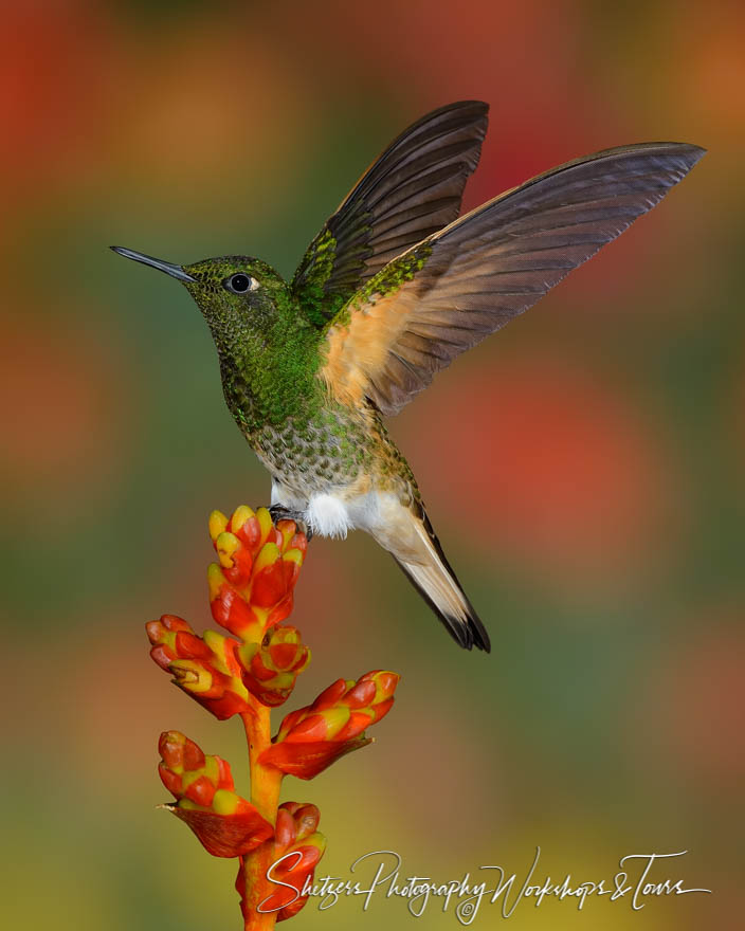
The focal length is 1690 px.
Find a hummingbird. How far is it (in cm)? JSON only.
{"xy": [399, 321], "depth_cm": 34.4}
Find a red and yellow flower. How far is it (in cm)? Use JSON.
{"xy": [209, 799], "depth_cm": 26.1}
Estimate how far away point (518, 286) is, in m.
0.332
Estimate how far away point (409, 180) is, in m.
0.380
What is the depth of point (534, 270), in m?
0.329
